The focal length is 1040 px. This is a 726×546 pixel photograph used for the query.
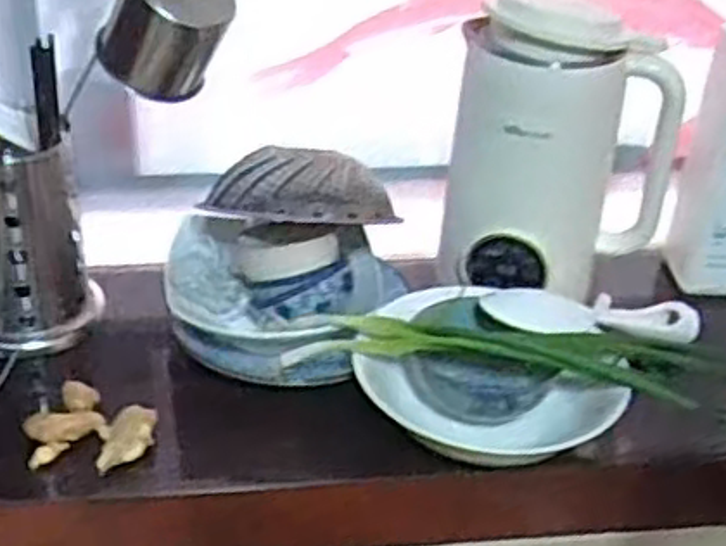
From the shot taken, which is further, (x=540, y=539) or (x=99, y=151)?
(x=99, y=151)

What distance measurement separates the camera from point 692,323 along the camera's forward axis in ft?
2.733

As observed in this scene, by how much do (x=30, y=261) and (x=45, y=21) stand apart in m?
0.181

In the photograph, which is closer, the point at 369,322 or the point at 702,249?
the point at 369,322

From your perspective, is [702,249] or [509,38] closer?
[509,38]

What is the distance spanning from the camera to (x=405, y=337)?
73.6 centimetres

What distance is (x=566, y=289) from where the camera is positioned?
0.808 metres

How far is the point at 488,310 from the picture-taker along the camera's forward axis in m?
0.771

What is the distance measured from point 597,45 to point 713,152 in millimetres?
177

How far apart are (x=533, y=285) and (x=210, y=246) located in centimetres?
25.0

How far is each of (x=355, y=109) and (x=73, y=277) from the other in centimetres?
26.2

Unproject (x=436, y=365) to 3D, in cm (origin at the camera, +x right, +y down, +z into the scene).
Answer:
(5.1, 6.4, 72.8)

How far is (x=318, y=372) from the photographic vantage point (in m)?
0.776

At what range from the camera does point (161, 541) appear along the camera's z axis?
726 mm

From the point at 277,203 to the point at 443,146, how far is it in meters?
0.155

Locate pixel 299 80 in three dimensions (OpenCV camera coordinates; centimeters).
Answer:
(-5.1, -15.6, 84.2)

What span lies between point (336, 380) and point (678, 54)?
0.384m

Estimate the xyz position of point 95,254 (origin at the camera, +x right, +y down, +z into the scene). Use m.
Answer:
(-0.281, -0.019, 1.081)

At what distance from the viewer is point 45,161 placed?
2.451 feet

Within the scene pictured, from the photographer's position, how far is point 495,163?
0.783 metres

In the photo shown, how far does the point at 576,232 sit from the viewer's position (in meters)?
0.796
